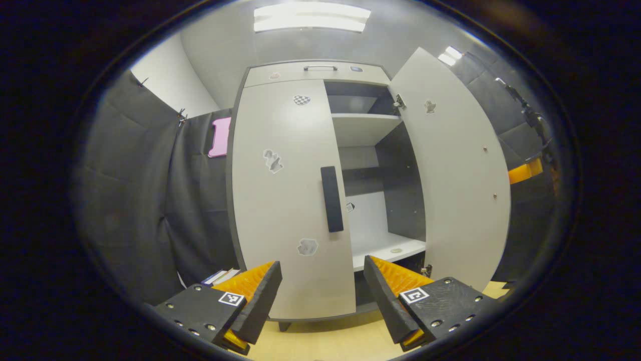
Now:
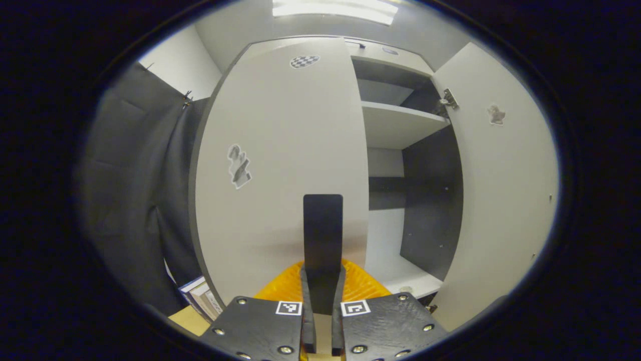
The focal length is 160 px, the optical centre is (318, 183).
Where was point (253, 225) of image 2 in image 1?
[285, 193]
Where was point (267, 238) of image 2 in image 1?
[293, 198]
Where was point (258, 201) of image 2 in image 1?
[287, 180]
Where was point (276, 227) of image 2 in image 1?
[297, 192]
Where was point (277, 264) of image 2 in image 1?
[299, 212]
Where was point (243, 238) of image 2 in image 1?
[280, 201]
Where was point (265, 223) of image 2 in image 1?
[291, 191]
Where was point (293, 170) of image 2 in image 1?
[302, 164]
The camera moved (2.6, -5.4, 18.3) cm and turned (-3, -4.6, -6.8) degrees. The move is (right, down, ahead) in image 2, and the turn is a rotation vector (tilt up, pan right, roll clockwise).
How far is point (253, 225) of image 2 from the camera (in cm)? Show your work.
Match in image 1: (285, 193)
Lens distortion: too large to triangulate
Depth by eye ≈ 16.0 cm
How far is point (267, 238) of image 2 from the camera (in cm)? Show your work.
Match in image 1: (293, 198)
Lens distortion: too large to triangulate
Depth by eye ≈ 15.8 cm
